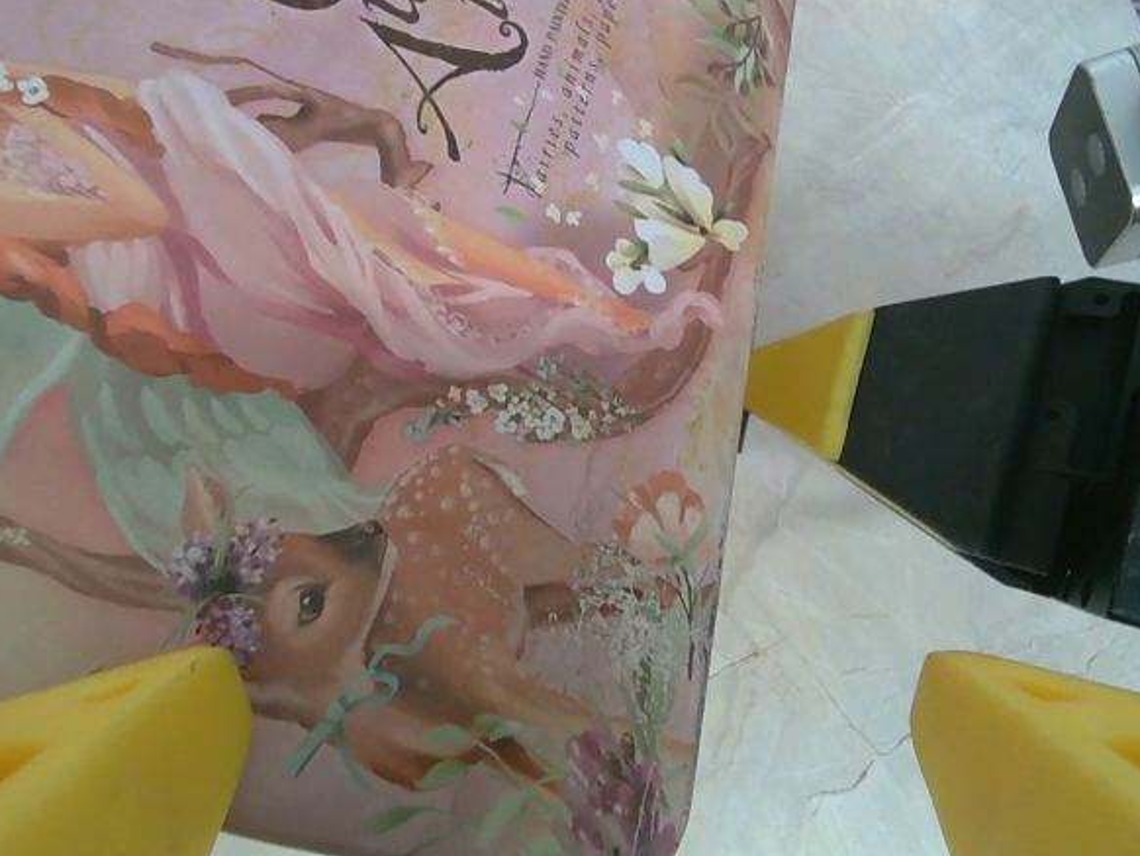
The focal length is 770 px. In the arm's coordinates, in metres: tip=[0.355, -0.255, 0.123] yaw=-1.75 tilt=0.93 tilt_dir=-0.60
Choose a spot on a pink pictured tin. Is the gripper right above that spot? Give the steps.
Pink pictured tin: at (384, 326)
Going straight down, the gripper lands at: (493, 696)
Gap right in the image ≈ -0.022 m
Gap up in the image ≈ 0.054 m
Image right, in the arm's axes = (cos(yaw), sin(yaw)) = (cos(-1.75), sin(-1.75)) = (-0.178, -0.984)
Image up, in the arm's axes = (-sin(yaw), cos(yaw)) = (0.984, -0.178)
Move = gap right × image right + gap up × image up = -0.022 × (-0.178, -0.984) + 0.054 × (0.984, -0.178) = (0.057, 0.012) m
Target = tip + move = (0.355, -0.255) + (0.057, 0.012) = (0.412, -0.243) m
Distance to move = √(0.057² + 0.012²) = 0.058 m
Lined up (within 0.02 m)? 0.058 ≥ 0.02, so no
